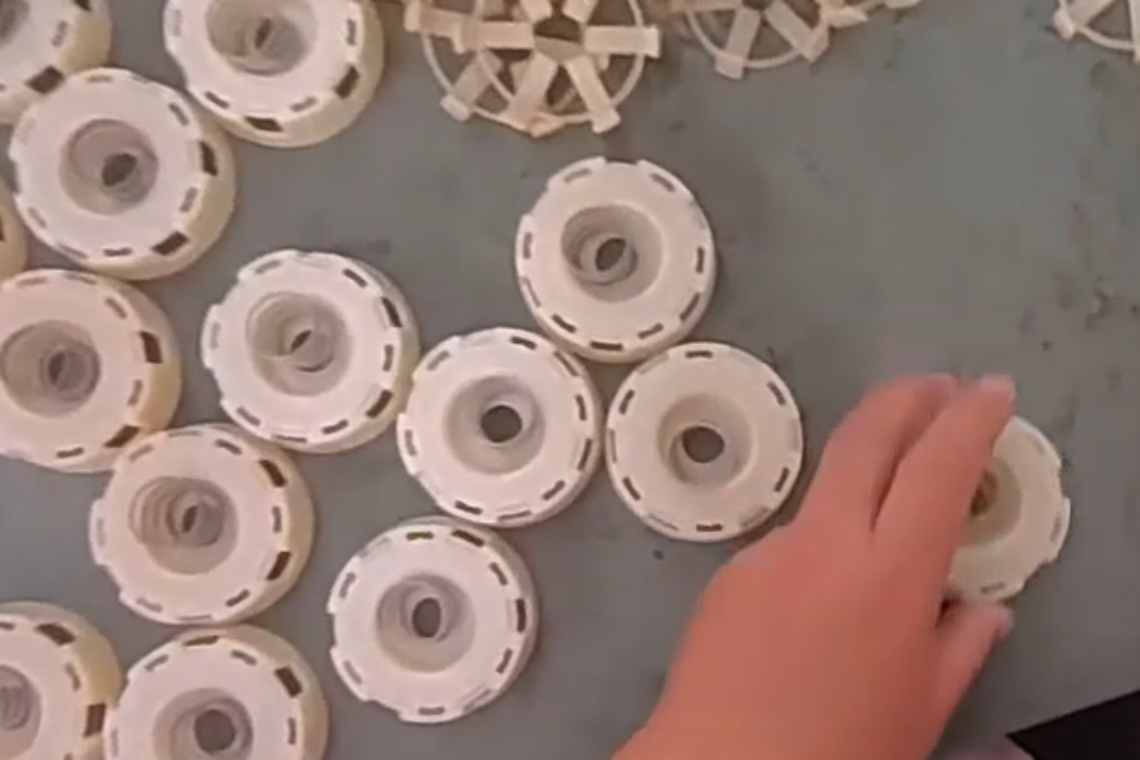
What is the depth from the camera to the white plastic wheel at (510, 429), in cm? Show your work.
Edges: (394, 429), (601, 429)
Real size across the line of sight ≈ 7.0 cm
Size in the image = 601 - 394 = 207 px
Focal length ≈ 1110 px
Distance = focal length · real size / size in the image = 1110 · 7.0 / 207 = 37.5 cm
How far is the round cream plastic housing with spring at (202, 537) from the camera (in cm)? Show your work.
Edges: (89, 525), (315, 525)
Real size across the line of sight ≈ 7.6 cm
Size in the image = 315 - 89 = 226 px
Distance = focal length · real size / size in the image = 1110 · 7.6 / 226 = 37.3 cm
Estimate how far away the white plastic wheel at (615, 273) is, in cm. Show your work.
Edges: (615, 161), (615, 364)
Real size across the line of sight ≈ 7.0 cm
Size in the image = 364 - 161 = 203 px
Distance = focal length · real size / size in the image = 1110 · 7.0 / 203 = 38.3 cm
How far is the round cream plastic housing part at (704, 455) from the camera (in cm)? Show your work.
Edges: (704, 341), (704, 545)
Real size across the line of sight ≈ 7.0 cm
Size in the image = 545 - 341 = 204 px
Distance = focal length · real size / size in the image = 1110 · 7.0 / 204 = 38.1 cm
